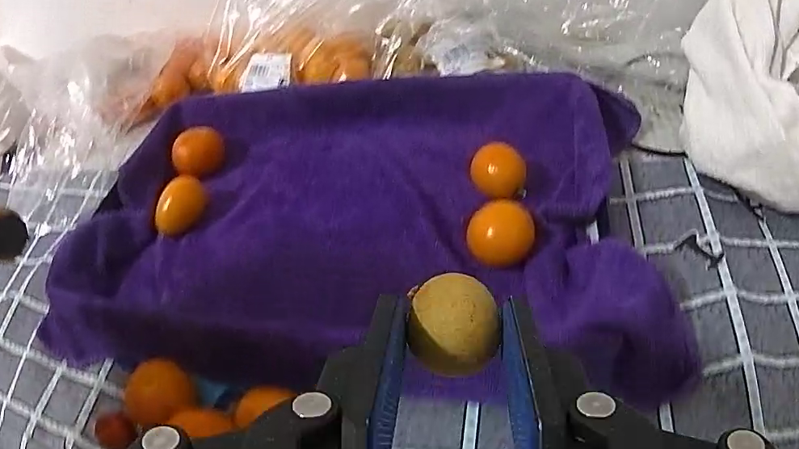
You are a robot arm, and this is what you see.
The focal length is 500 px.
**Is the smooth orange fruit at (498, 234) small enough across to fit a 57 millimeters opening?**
Yes

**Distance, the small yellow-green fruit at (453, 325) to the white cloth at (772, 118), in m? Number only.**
0.227

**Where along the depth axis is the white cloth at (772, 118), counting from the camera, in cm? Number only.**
23.3

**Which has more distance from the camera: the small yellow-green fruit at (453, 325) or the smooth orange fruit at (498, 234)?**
smooth orange fruit

